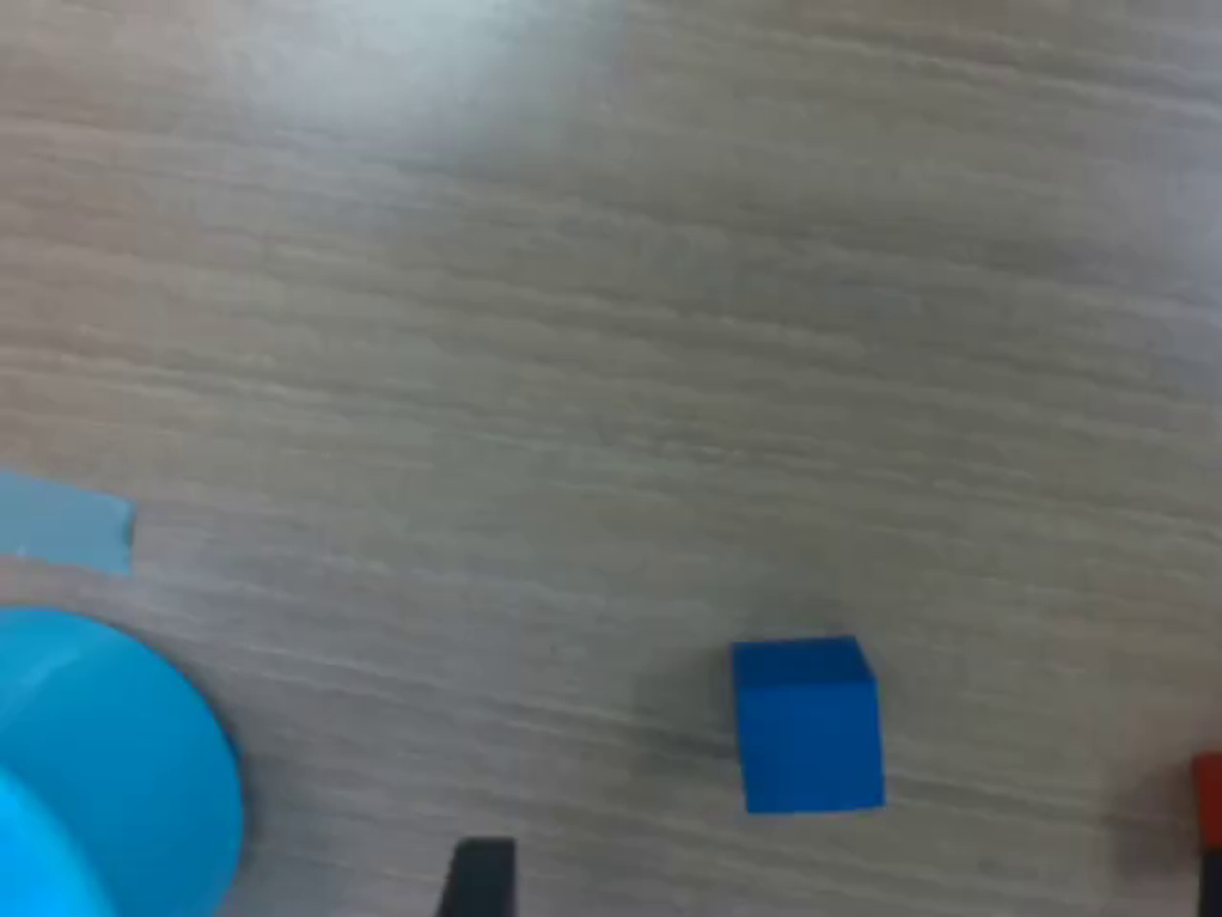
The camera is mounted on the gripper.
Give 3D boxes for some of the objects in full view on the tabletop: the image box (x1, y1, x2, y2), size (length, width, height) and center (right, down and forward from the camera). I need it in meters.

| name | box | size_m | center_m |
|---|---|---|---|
| blue cube | [733, 636, 886, 814] | [0.025, 0.025, 0.028] | [0.036, 0.050, 0.227] |

